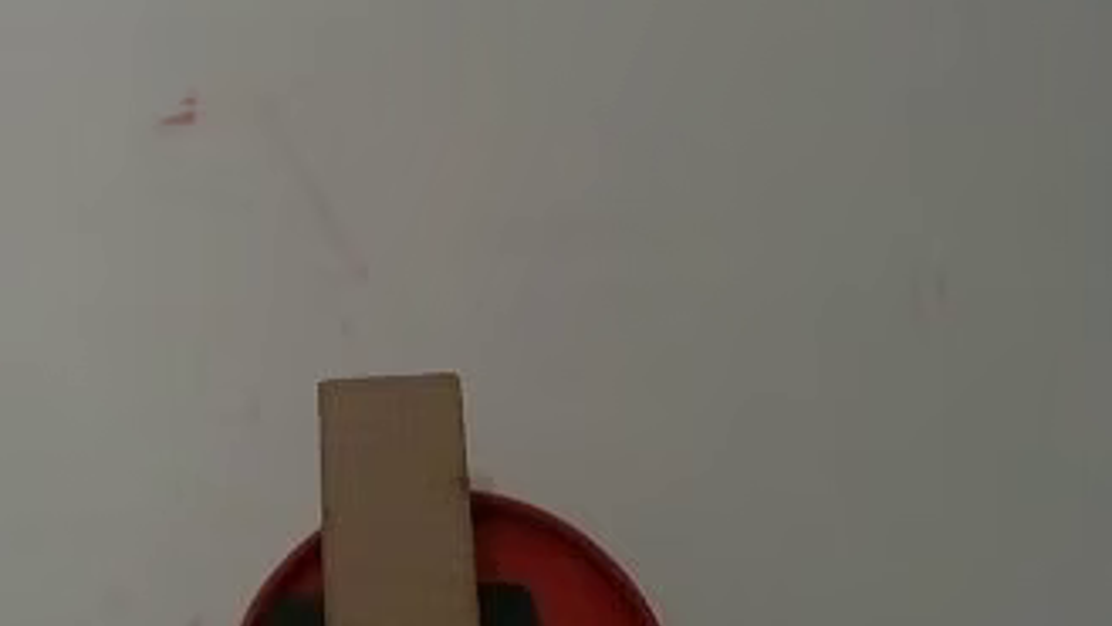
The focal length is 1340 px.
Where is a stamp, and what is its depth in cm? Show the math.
Location: (400, 560)
Opposite edges: (325, 579), (473, 571)
Size in the image = sqrt((473 - 325)^2 + (579 - 571)^2) = 148 px
Physical size ≈ 1.8 cm
Distance from the camera = focal length * physical size / size in the image = 1340 * 1.8 / 148 = 16.3 cm
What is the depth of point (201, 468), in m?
0.22
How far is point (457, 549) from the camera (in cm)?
16.3
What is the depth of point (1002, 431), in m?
0.22
